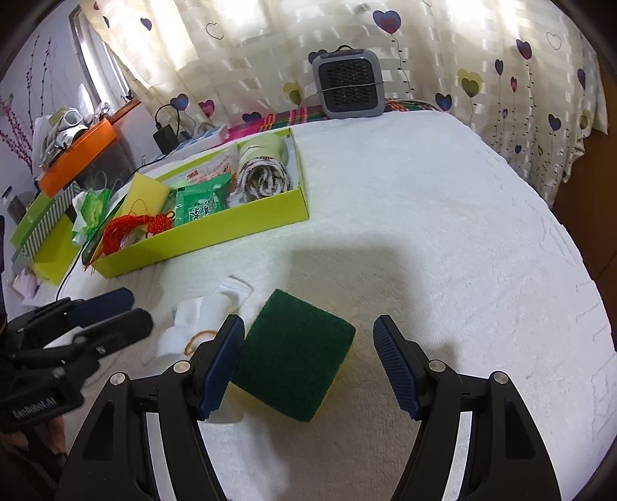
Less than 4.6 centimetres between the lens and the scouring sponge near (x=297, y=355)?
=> no
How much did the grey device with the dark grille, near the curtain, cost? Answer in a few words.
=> Can't tell from the photo
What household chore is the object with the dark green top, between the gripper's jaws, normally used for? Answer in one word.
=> Cleaning
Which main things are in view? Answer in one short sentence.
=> A gripper, a dark green-topped sponge, a white wad, a yellow-green box of items, a grey device and heart-patterned curtains are in view.
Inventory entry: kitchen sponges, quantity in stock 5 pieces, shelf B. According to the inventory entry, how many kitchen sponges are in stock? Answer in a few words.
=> 5 pieces
